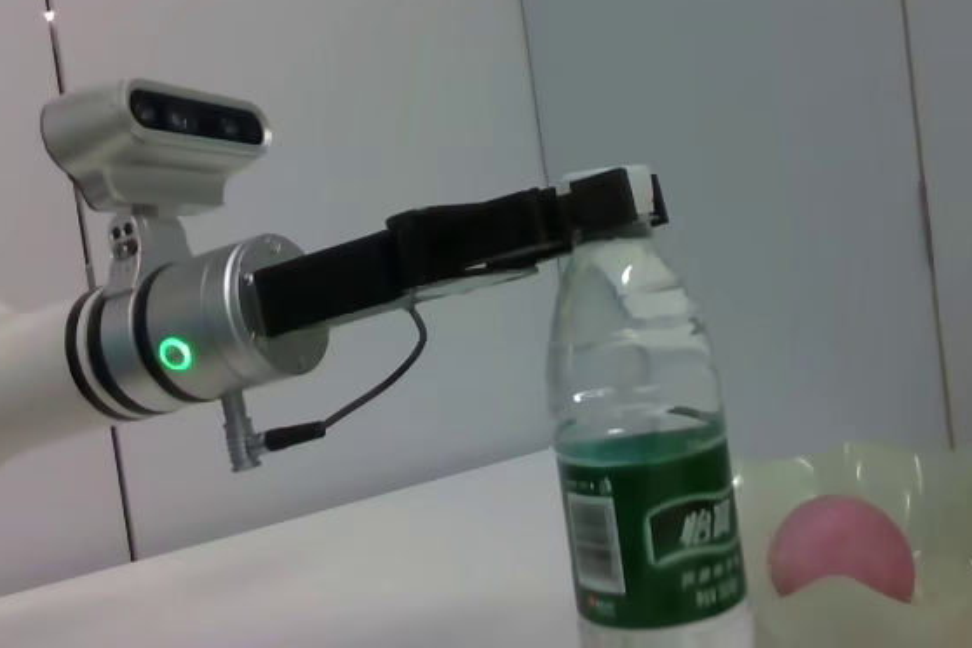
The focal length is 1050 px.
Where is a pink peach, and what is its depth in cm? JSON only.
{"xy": [838, 547], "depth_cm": 49.4}
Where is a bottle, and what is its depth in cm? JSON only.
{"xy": [647, 457], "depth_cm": 33.7}
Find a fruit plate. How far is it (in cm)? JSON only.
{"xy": [967, 481], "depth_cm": 58.4}
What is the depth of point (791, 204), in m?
0.70
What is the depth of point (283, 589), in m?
0.67
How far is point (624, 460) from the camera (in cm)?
33.9
